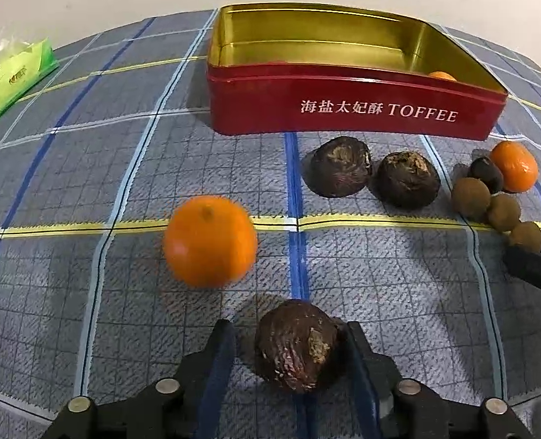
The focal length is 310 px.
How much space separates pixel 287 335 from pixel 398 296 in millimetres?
62

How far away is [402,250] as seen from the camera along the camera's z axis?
146mm

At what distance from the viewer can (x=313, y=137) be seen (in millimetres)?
197

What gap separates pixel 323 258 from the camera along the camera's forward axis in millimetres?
144

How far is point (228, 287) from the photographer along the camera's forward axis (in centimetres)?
13.6

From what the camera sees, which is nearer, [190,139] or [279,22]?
[190,139]

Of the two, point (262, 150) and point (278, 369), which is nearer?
point (278, 369)

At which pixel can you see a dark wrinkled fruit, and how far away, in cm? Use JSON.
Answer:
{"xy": [298, 345], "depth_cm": 9.8}

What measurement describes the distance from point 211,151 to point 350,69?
0.101 metres

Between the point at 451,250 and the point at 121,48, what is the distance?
0.437 metres

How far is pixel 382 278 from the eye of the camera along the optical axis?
5.37 inches

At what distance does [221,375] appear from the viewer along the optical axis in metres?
0.089

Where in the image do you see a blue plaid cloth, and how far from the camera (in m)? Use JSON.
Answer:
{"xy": [87, 162], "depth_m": 0.191}

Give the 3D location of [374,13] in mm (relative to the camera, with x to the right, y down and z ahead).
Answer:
(108, -231, 265)

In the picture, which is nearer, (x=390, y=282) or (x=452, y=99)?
(x=390, y=282)

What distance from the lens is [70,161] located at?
0.194 metres

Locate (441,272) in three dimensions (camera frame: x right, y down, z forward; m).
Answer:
(0.088, 0.026, 0.138)

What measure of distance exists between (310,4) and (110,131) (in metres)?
0.235

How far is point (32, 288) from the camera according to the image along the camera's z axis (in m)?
0.133
